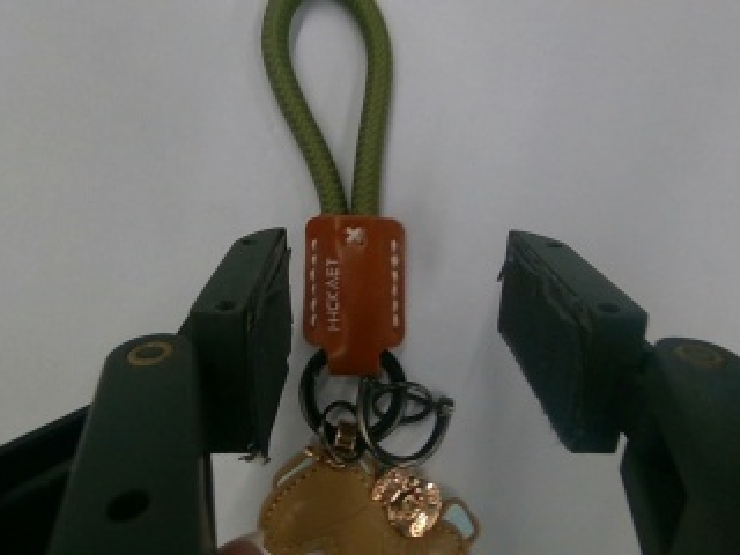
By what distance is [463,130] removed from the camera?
0.135m

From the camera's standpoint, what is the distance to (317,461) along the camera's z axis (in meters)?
0.130

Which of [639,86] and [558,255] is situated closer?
[558,255]

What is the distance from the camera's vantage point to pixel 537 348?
94 millimetres

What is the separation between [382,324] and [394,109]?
57 millimetres

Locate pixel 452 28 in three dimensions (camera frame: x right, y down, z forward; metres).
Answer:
(0.022, -0.067, 0.134)

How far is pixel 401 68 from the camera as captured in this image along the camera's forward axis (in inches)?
5.24

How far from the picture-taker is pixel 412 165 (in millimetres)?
134

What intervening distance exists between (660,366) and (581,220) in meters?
0.073

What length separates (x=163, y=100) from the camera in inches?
5.11

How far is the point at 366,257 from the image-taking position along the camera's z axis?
0.404 ft

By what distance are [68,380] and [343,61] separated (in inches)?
4.39

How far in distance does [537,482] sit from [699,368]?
0.080m

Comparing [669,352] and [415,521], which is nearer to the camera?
[669,352]

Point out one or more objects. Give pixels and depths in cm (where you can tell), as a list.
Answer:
- green cord keychain (327, 105)
- tan leather charm (338, 509): 12.8 cm

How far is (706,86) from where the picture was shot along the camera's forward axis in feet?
0.452

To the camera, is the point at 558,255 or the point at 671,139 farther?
the point at 671,139

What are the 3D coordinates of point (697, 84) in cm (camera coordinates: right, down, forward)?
(9.0, -5.3, 13.8)
